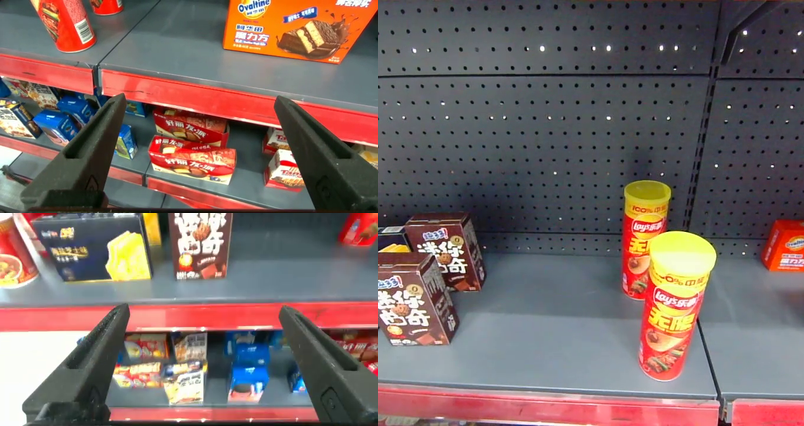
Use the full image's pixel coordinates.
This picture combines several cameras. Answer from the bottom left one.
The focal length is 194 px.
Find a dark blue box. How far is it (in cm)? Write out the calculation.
Pixel: (97, 248)
Edges: (46, 247), (148, 246)
Span in pixels = √((148 - 46)² + (247 - 246)²) = 102 px
Actual span ≈ 15.4 cm
Distance = focal length × actual span / span in pixels = 194 × 15.4 / 102 = 29.3 cm
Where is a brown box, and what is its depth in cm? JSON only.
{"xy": [199, 245], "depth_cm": 28.2}
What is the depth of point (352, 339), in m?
0.589
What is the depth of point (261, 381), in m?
0.496
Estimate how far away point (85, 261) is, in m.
0.300
